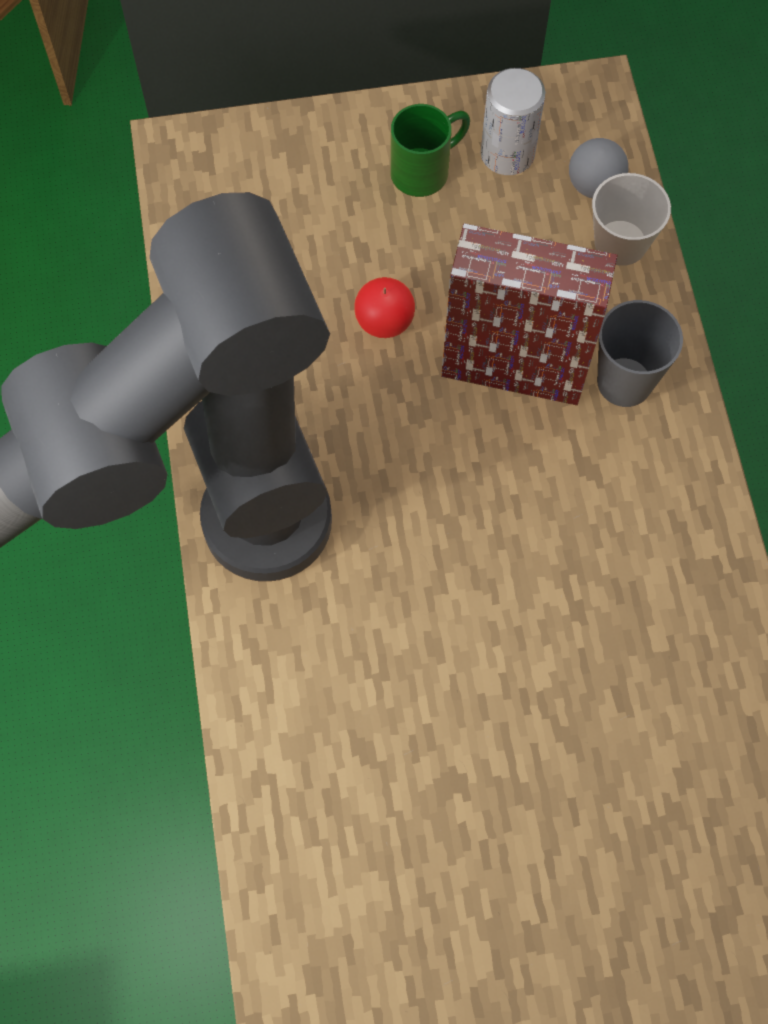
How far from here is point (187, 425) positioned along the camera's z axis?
1363 millimetres

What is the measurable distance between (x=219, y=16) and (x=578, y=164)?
724 millimetres

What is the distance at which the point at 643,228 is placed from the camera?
5.420 feet

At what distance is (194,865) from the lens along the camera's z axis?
2.058 m

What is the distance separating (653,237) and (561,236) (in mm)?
123

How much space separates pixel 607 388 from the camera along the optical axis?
155.0 centimetres

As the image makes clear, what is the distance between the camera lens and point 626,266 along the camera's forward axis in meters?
1.645

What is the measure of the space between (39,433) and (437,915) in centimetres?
61.7

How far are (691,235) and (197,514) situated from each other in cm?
128.9

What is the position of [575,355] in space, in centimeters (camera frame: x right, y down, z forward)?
(20.2, -16.5, 147.4)

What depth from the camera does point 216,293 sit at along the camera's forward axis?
103.4 centimetres

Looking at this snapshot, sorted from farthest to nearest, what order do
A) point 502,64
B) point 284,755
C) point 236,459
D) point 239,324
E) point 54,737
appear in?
point 502,64, point 54,737, point 284,755, point 236,459, point 239,324

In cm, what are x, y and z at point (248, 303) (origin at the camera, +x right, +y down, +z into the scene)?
(-9.9, -15.3, 102.6)

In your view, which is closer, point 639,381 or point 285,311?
point 285,311

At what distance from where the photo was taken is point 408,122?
1.649m

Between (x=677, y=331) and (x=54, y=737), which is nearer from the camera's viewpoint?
(x=677, y=331)

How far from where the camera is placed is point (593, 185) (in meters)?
1.631
